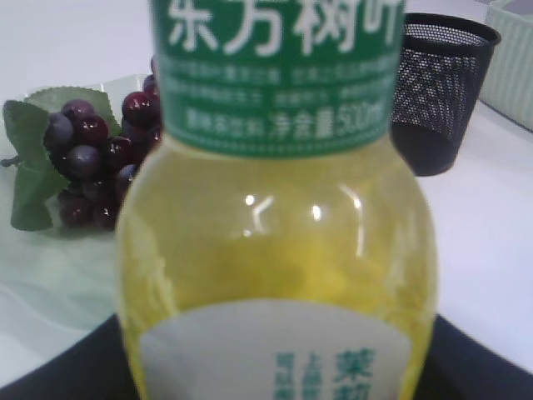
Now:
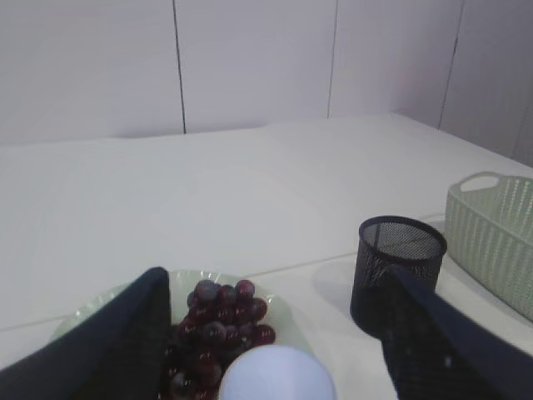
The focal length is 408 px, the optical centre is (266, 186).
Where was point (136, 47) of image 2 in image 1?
out of view
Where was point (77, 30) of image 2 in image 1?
out of view
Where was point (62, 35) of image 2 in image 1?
out of view
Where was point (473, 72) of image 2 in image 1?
out of view
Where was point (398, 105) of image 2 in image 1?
out of view
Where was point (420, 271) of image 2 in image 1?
[463, 60]
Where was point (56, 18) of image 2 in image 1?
out of view
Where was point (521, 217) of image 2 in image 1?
out of view
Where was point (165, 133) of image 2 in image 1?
out of view
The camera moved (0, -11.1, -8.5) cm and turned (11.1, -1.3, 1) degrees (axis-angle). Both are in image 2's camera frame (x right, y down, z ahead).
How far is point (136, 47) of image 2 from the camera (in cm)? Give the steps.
Match in image 1: out of view, so can't triangulate
Depth by eye ≈ 86.7 cm
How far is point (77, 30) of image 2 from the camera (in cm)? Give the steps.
Match in image 1: out of view, so can't triangulate
Depth by eye ≈ 81.9 cm
